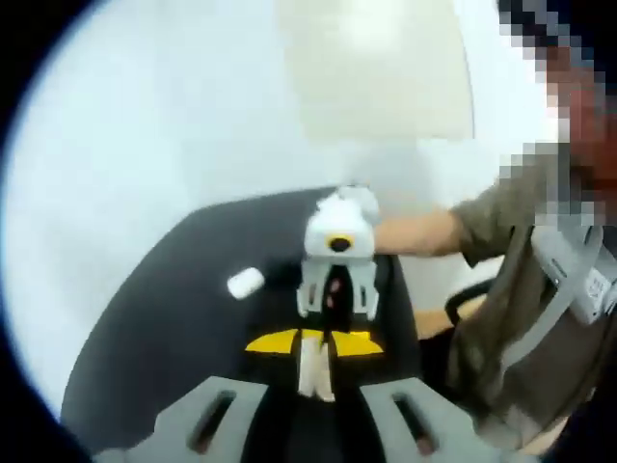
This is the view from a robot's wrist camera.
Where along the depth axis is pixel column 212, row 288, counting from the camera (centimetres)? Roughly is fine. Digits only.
32
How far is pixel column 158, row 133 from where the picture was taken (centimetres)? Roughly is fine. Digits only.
49
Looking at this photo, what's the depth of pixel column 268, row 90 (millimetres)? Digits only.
482
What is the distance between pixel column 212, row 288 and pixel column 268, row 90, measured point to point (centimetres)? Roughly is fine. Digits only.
55
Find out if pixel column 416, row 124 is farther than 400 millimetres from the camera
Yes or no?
Yes
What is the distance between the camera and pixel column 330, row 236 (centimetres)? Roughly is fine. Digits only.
20
